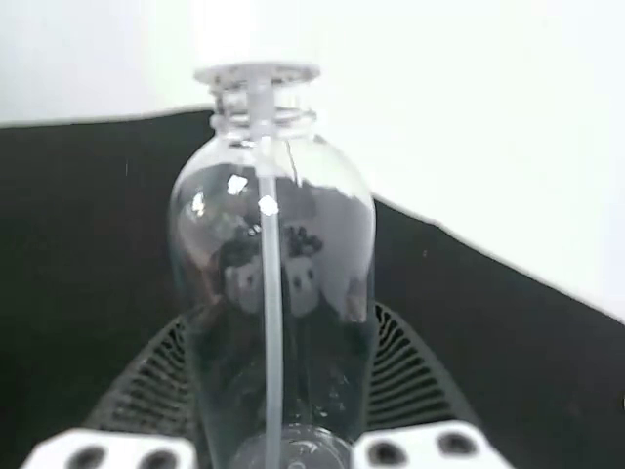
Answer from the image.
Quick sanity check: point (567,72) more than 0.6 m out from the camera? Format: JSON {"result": false}
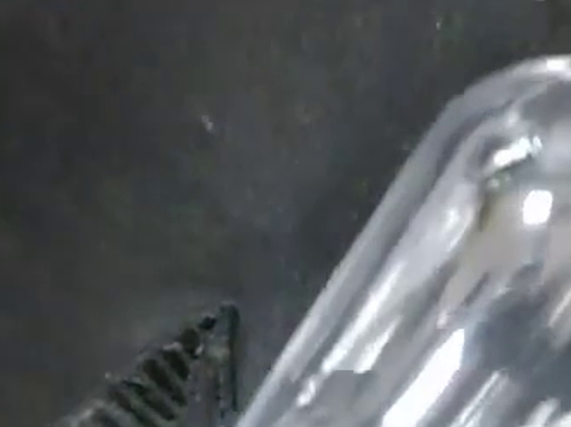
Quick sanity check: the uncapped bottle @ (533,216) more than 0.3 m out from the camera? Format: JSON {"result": false}
